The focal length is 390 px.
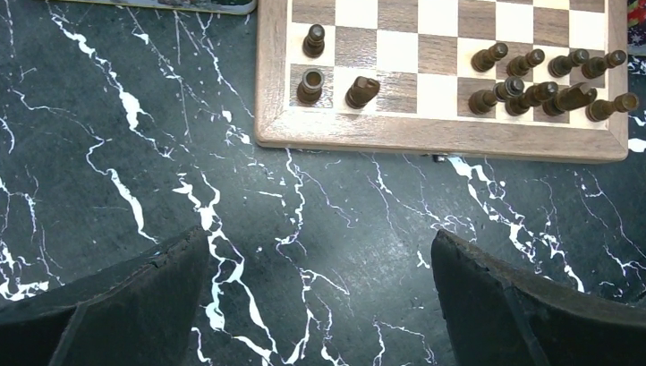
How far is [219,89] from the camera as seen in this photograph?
288 millimetres

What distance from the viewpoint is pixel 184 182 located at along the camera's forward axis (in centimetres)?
28.1

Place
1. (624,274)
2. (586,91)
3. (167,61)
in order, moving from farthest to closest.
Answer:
1. (624,274)
2. (167,61)
3. (586,91)

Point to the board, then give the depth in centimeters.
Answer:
(440,137), 28.1 centimeters

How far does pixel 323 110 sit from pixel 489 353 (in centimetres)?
20.3

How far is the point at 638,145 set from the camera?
1.076 feet

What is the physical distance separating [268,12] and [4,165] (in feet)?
0.695

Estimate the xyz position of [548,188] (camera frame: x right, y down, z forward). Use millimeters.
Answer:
(185, 4, 315)

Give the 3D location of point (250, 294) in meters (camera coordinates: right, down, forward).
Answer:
(-0.053, 0.082, 0.281)

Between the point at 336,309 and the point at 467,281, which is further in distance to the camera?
the point at 336,309

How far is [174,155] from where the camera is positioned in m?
0.281

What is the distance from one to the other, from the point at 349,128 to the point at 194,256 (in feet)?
0.545

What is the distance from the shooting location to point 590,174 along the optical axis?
321mm

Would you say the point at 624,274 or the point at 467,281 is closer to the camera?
the point at 467,281

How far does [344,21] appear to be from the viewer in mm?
276

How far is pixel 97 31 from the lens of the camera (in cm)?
28.0

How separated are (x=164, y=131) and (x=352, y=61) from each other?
0.144 metres

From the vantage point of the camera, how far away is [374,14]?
0.280 m
